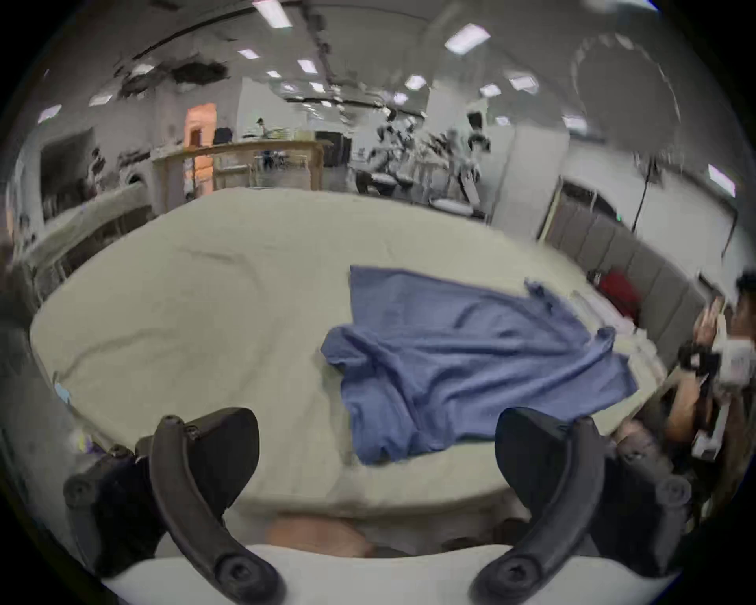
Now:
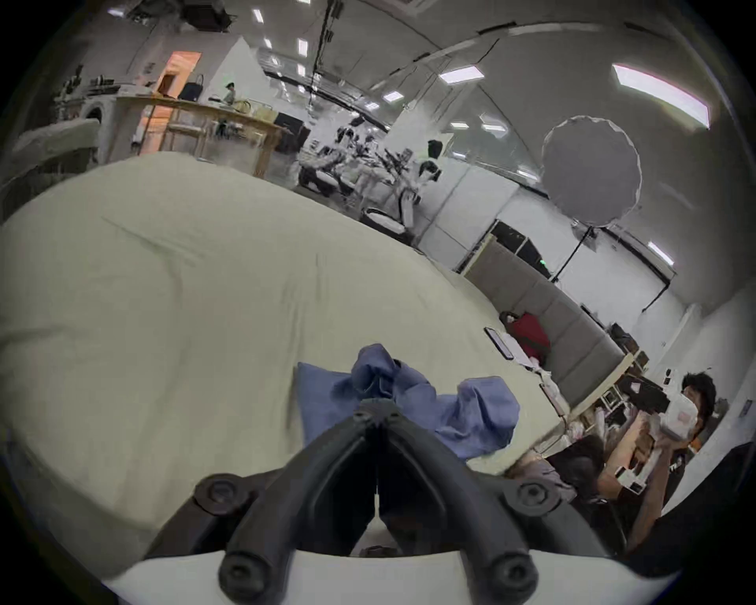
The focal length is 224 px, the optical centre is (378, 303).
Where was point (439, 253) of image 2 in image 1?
[513, 225]
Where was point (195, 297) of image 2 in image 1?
[275, 299]
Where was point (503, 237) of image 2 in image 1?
[572, 195]
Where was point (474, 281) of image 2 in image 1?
[554, 244]
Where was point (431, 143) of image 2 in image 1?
[470, 116]
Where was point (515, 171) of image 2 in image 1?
[561, 122]
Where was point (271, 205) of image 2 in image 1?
[333, 212]
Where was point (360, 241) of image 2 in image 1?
[428, 226]
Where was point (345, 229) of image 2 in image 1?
[411, 217]
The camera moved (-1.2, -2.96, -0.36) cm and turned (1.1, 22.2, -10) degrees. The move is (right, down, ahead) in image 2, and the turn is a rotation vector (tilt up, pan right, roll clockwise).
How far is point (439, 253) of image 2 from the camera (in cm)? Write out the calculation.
Match in image 1: (513, 225)
Lens distortion: too large to triangulate
Depth ≈ 332.8 cm
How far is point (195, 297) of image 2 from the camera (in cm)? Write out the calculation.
Match in image 1: (275, 299)
Lens distortion: too large to triangulate
Depth ≈ 23.4 cm
